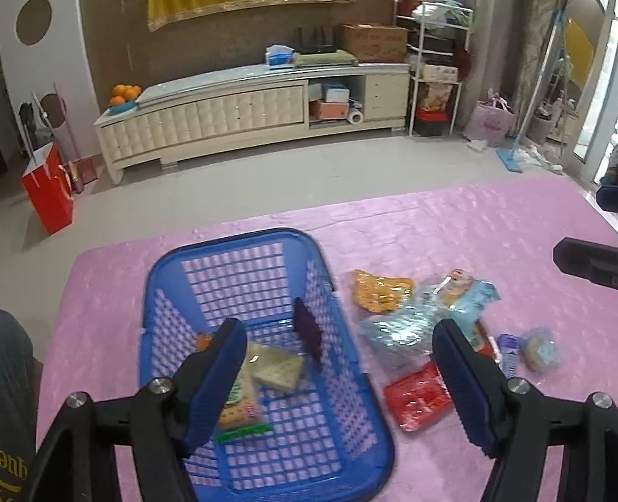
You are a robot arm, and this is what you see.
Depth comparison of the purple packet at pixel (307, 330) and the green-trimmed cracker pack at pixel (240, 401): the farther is the purple packet.
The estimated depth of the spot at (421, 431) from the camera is 0.28 m.
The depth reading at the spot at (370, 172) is 1.43 m.
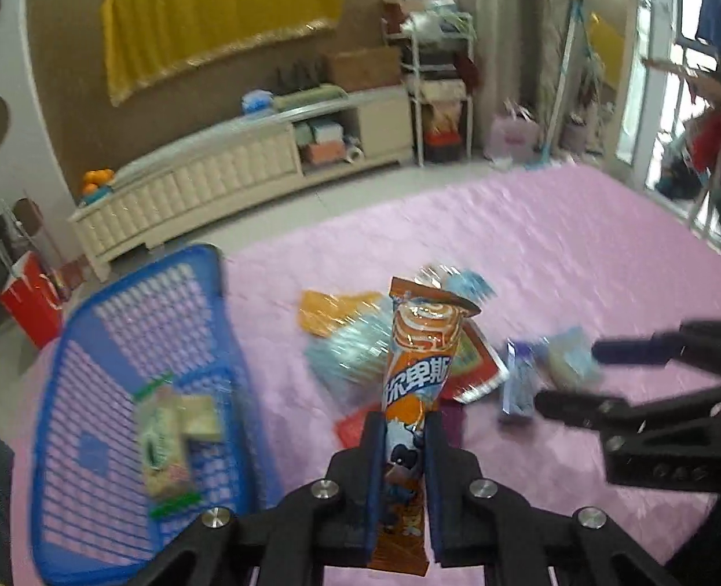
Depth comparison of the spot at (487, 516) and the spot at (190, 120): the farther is the spot at (190, 120).
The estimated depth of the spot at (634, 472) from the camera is 0.09 m.
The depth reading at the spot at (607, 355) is 0.18 m.
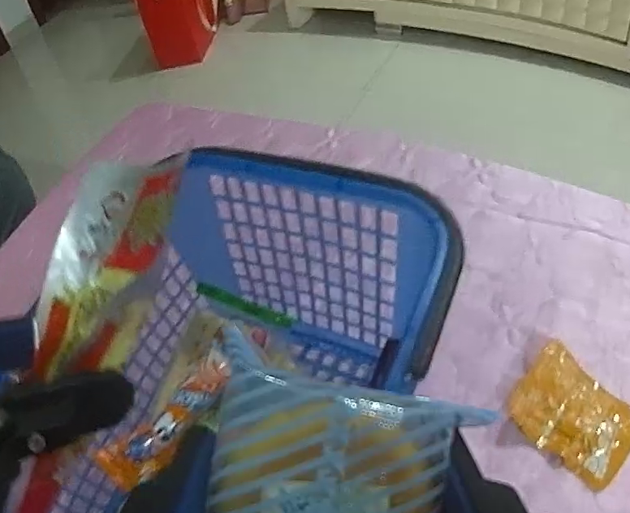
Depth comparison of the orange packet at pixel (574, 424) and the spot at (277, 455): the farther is the orange packet at pixel (574, 424).
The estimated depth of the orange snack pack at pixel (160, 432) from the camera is 0.25 m.
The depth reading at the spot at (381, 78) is 1.34 m.
